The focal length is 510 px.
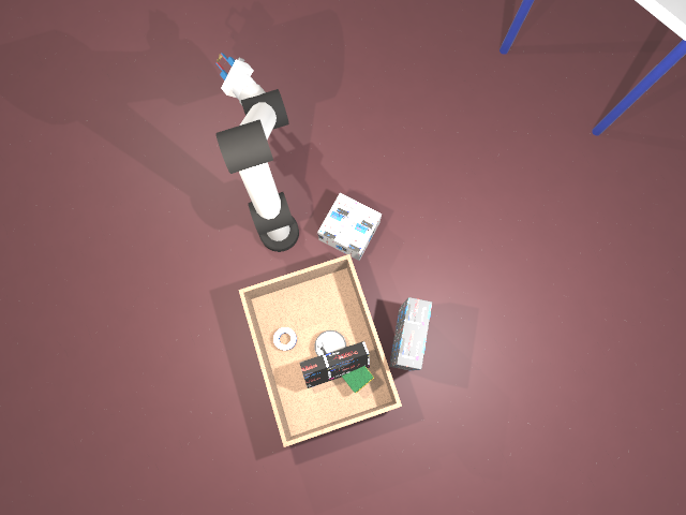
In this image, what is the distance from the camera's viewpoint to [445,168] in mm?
1508

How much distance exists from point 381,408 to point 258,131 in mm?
718

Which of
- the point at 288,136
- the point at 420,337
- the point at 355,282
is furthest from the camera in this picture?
the point at 288,136

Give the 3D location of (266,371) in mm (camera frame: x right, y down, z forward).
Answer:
(-189, 281, 1255)

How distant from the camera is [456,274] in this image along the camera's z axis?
4.708 ft

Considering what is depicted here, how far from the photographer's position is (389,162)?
4.961 ft

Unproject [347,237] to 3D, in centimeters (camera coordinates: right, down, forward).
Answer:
(1.3, -5.3, 137.2)

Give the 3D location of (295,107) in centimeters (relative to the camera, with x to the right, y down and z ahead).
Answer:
(-14.5, -45.6, 155.3)

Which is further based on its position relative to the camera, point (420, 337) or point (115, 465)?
point (115, 465)

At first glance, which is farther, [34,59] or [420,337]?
[34,59]

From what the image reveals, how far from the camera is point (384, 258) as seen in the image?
4.741 ft

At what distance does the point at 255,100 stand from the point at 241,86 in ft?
0.249

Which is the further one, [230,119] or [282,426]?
[230,119]

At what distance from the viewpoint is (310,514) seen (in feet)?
4.237

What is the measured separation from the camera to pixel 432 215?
1.475m

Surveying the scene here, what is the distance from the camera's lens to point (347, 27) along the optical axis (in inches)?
63.69

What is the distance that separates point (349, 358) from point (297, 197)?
505mm

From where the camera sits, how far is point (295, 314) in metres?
1.405

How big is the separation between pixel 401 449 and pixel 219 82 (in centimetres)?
119.5

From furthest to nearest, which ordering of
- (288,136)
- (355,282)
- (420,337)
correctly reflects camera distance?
(288,136) > (355,282) > (420,337)

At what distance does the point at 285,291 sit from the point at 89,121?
2.620 feet

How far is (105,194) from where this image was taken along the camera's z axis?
1487 millimetres

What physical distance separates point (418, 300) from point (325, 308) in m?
0.303
